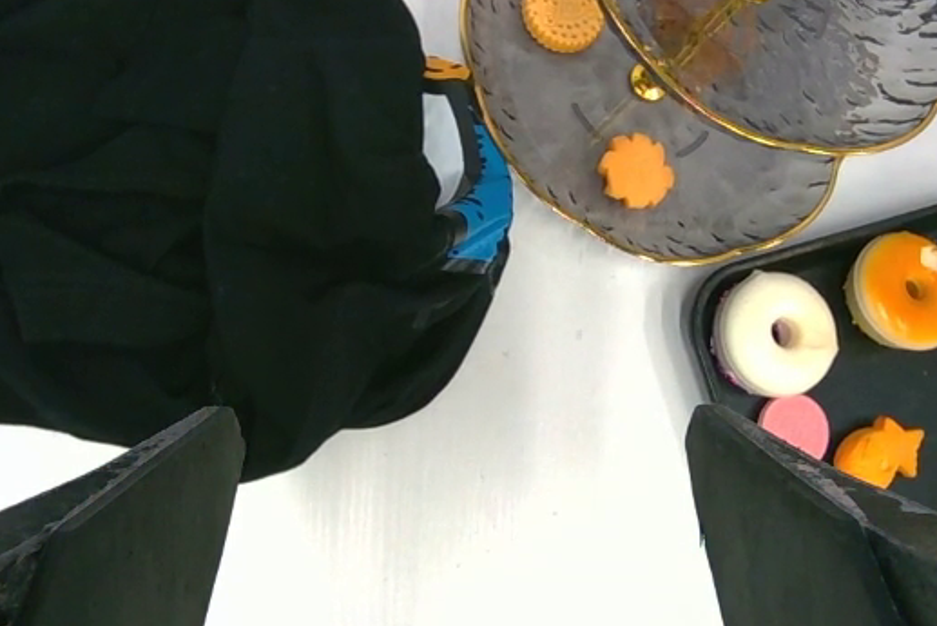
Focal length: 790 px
Prompt: Sweeping right in the camera image, does the gripper travel away from or toward the white donut at x=772, y=338? Return JSON.
Response: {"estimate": "toward"}

Prompt: Sweeping sideways from the photo's centre, which direction gets you to the orange donut at x=905, y=293 before you hit the edge, right or left? Return JSON.
Response: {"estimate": "right"}

Prompt: Suppose the orange donut at x=905, y=293 were carried across to the other side of the gripper. Would the gripper then be to the left of it, as the camera sees it? Return JSON.
Response: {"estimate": "no"}

